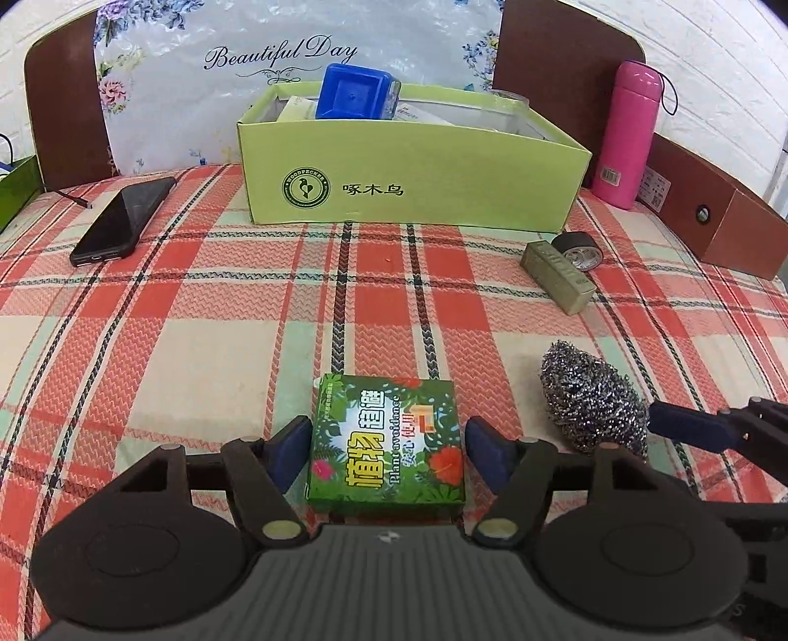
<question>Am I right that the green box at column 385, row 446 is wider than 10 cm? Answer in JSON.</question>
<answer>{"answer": false}</answer>
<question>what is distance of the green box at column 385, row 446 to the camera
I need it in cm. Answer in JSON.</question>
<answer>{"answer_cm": 13.4}</answer>
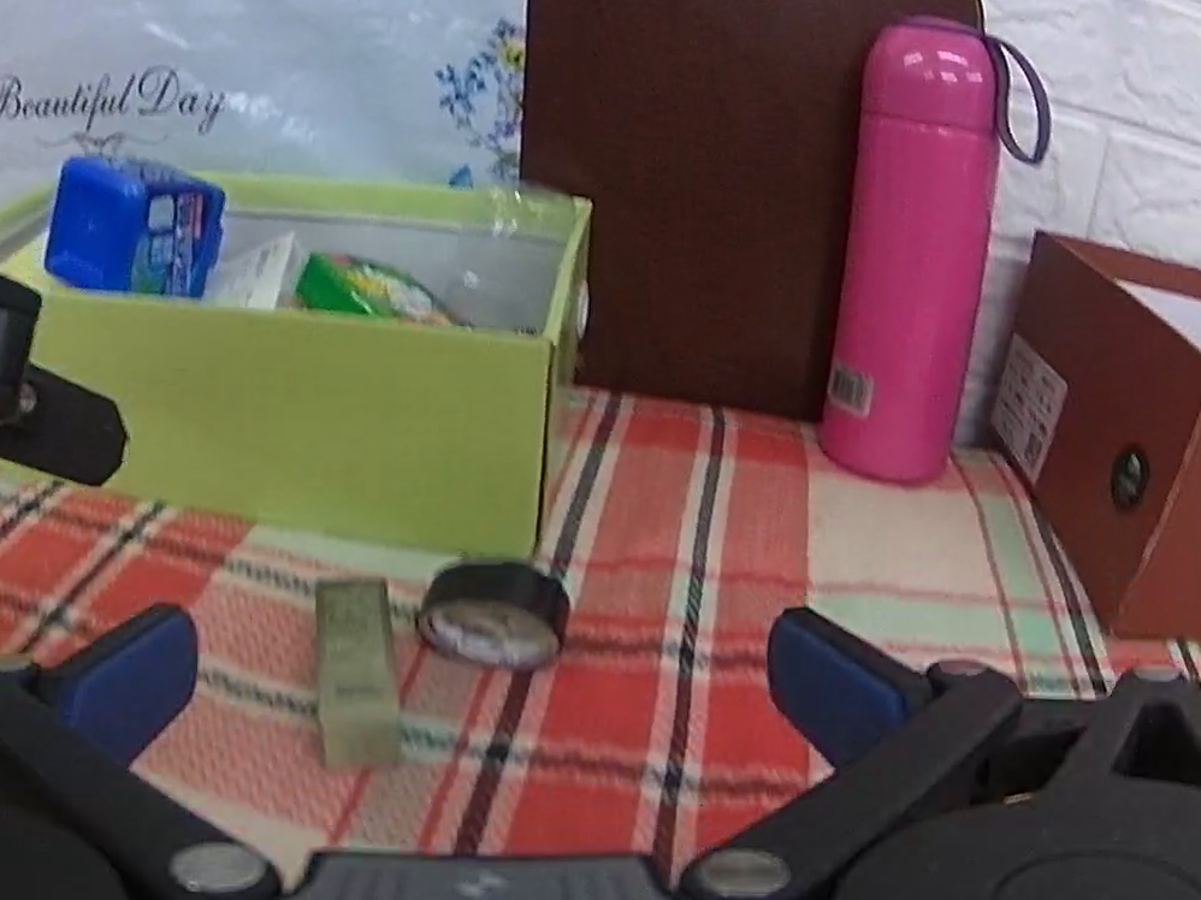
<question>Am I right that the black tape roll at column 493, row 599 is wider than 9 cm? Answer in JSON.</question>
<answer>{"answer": false}</answer>
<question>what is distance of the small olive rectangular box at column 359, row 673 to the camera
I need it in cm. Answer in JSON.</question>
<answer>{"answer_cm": 23.8}</answer>
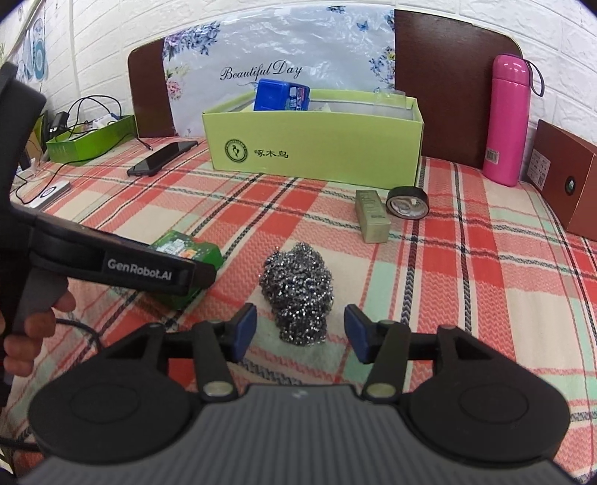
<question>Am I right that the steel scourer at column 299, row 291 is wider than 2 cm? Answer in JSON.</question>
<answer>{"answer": true}</answer>
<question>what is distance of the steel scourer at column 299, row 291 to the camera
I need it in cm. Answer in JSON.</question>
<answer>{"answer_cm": 14.8}</answer>
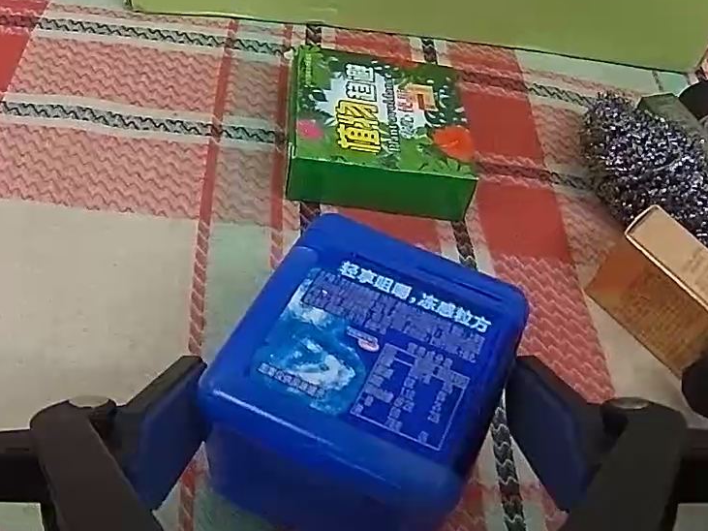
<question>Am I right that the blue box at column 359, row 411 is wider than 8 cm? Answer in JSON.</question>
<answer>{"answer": false}</answer>
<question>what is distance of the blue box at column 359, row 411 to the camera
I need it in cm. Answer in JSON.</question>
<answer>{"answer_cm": 12.1}</answer>
